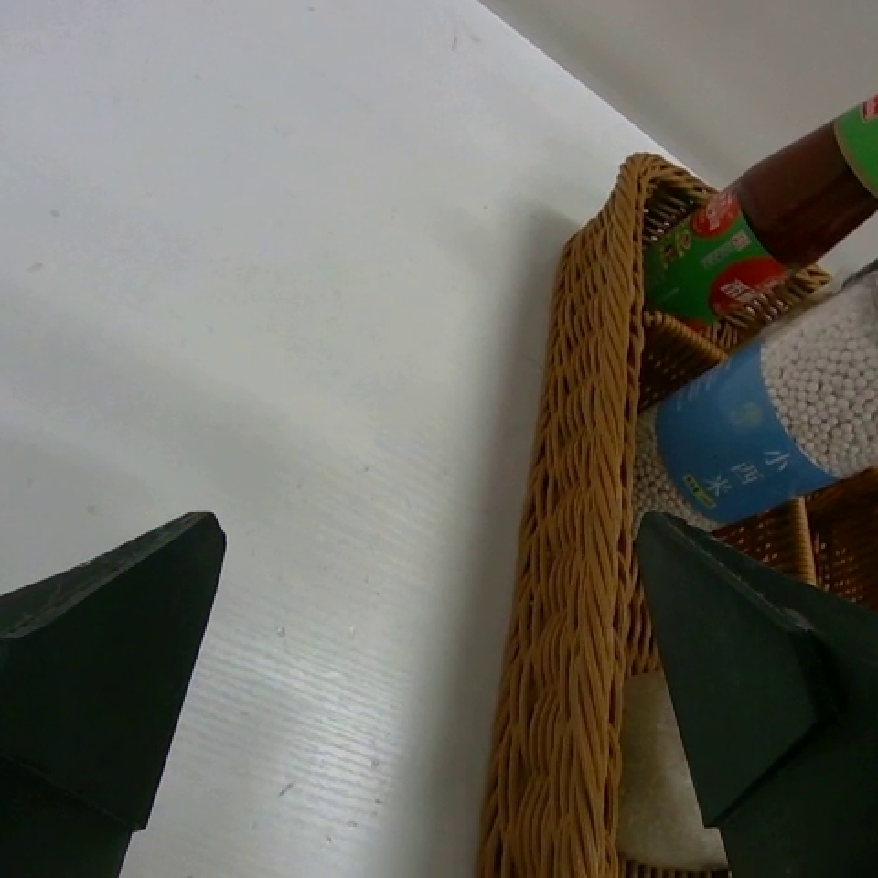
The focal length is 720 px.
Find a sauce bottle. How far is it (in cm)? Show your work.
Pixel: (811, 192)
Edge pixels: (816, 130), (871, 212)
Apparent size = sqrt((871 - 816)^2 + (212 - 130)^2) = 99 px
Physical size: about 4.1 cm
Distance = focal length * physical size / apparent size = 720 * 4.1 / 99 = 29.8 cm
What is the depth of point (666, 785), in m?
0.22
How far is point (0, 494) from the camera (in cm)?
20.0
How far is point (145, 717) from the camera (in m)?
0.12
